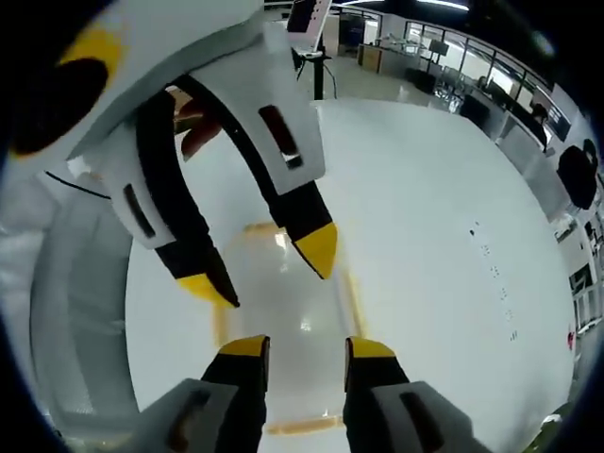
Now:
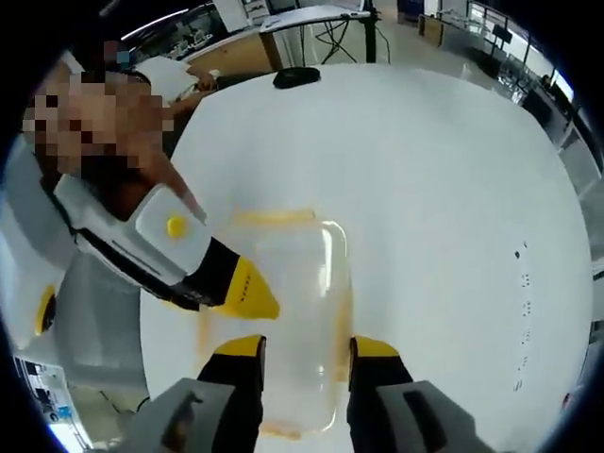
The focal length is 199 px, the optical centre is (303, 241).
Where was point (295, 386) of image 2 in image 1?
[316, 388]
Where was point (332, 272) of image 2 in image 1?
hidden
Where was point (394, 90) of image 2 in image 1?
[344, 122]
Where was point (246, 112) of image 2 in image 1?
[217, 150]
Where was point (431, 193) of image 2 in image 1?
[389, 200]
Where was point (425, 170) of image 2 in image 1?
[380, 183]
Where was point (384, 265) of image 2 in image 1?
[365, 261]
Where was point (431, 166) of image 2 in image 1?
[385, 179]
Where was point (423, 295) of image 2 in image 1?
[403, 278]
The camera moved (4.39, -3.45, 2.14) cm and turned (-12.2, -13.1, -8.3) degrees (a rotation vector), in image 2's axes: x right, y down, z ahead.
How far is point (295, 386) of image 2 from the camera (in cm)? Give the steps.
Match in image 1: (316, 388)
Lens distortion: too large to triangulate
Depth ~ 17.3 cm
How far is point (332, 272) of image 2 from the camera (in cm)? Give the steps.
Match in image 1: hidden, so can't triangulate
Depth ~ 20.4 cm
